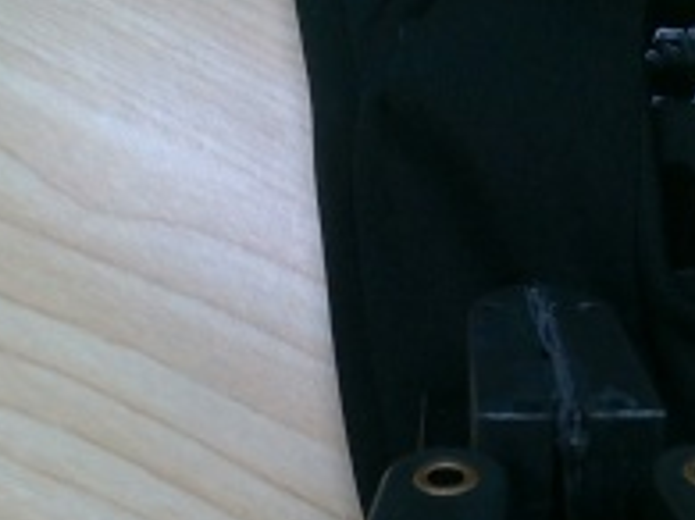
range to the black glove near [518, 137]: 12 cm
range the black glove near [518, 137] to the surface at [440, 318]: 4 cm
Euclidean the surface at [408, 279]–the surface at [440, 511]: 5 cm
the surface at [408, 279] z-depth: 11 cm
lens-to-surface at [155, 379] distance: 12 cm
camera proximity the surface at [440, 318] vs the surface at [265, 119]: the surface at [440, 318]
